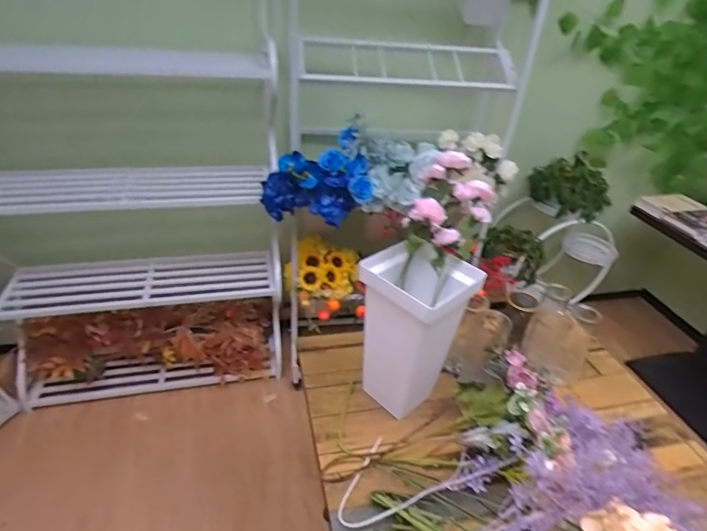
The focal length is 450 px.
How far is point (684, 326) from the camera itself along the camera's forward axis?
2388 mm

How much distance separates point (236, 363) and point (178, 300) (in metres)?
0.327

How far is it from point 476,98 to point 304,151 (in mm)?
616

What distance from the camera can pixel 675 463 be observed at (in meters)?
0.891

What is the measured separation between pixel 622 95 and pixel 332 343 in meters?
1.499

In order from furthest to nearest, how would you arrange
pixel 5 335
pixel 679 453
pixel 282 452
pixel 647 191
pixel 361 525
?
1. pixel 647 191
2. pixel 5 335
3. pixel 282 452
4. pixel 679 453
5. pixel 361 525

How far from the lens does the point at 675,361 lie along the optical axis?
193.5cm

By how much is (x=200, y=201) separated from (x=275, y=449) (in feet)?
2.927

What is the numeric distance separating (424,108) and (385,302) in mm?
922

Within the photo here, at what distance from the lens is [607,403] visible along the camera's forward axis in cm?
100.3

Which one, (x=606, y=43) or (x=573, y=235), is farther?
(x=573, y=235)

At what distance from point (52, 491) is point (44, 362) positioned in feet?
1.760

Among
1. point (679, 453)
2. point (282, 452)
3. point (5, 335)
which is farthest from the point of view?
point (5, 335)

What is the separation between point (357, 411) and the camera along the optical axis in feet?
3.143

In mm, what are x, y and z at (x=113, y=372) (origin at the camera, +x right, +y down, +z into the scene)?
(-980, 435, 1826)

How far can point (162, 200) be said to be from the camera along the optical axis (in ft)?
4.976

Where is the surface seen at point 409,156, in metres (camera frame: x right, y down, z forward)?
(0.185, -0.357, 1.464)

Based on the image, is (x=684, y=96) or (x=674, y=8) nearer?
(x=674, y=8)

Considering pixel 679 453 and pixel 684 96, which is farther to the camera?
pixel 684 96

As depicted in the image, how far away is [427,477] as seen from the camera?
840mm

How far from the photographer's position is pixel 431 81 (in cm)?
138.4

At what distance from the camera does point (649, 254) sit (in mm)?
2385

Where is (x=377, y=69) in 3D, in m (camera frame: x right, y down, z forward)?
(0.075, -0.602, 1.374)
